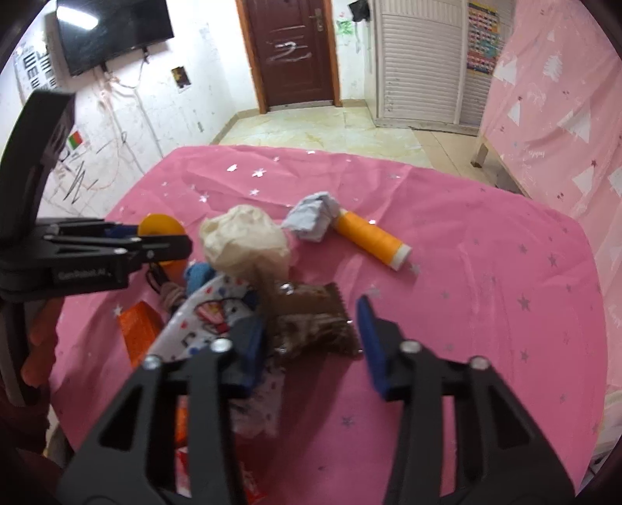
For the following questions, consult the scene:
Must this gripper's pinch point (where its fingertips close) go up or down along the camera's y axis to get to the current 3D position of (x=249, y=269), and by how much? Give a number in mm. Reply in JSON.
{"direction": "up", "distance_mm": 25}

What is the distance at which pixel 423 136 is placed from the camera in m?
1.71

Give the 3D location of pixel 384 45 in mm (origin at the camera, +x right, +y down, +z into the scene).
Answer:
(514, -1496, 1267)

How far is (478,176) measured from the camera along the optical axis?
1349 mm

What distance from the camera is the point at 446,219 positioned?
168 millimetres

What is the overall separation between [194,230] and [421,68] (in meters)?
2.04

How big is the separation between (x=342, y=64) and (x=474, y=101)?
132.7cm

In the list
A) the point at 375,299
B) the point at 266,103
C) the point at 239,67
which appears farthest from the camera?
the point at 266,103

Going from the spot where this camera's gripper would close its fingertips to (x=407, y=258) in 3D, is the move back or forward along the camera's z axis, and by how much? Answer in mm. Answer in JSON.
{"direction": "forward", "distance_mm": 22}

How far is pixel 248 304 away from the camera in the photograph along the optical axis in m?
0.11

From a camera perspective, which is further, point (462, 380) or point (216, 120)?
point (216, 120)

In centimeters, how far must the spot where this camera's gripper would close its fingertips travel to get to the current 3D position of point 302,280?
2.7

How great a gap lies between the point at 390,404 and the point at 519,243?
6.31 inches

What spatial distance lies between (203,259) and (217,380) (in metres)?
0.12

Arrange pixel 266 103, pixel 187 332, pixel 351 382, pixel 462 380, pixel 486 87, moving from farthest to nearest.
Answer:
1. pixel 266 103
2. pixel 486 87
3. pixel 351 382
4. pixel 187 332
5. pixel 462 380

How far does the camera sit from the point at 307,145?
5.713ft

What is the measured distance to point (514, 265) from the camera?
13.4 centimetres

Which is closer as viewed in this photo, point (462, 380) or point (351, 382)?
point (462, 380)

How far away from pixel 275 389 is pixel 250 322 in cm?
3.6

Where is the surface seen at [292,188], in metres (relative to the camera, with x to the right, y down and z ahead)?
(-0.021, -0.050, 0.208)

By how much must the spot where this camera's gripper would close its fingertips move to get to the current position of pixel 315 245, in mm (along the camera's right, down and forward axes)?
(-1, -36, 36)

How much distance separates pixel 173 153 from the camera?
30.7 centimetres

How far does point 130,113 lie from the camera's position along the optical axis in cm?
90.6

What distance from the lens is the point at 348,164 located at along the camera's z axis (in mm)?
222

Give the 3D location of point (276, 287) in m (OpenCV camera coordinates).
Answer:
(-0.019, 0.020, 0.113)

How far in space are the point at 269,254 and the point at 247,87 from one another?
2.76 m

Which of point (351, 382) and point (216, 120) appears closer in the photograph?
point (351, 382)
